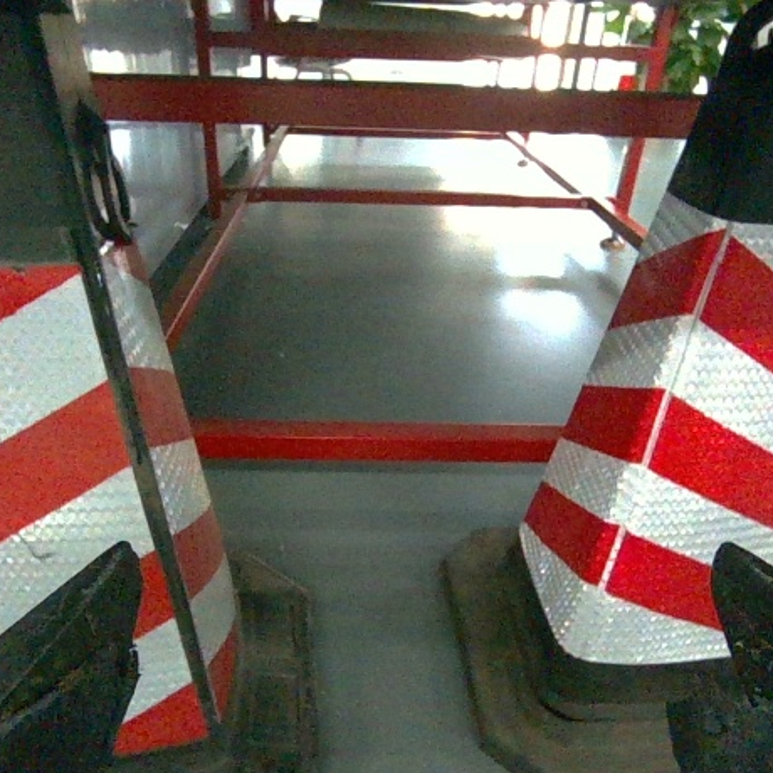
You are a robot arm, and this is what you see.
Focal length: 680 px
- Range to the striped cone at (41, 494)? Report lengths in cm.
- around 45.0 centimeters
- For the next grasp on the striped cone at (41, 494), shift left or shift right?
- left
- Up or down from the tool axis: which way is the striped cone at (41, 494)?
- down
